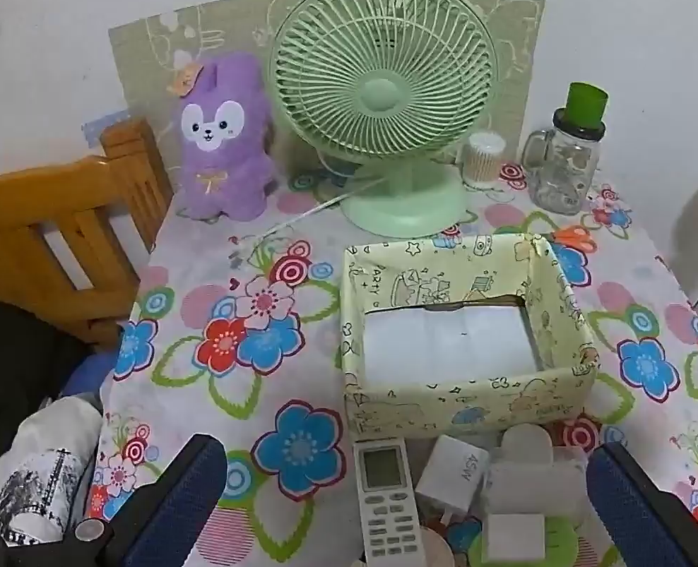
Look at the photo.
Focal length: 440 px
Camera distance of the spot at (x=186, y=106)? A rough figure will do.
51 cm

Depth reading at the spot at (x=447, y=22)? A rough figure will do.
31 cm

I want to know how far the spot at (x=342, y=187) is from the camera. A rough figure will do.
60 cm

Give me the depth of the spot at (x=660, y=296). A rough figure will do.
45 cm

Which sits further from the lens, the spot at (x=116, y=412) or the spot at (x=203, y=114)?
the spot at (x=203, y=114)

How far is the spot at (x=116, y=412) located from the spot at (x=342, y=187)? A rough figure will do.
41 cm

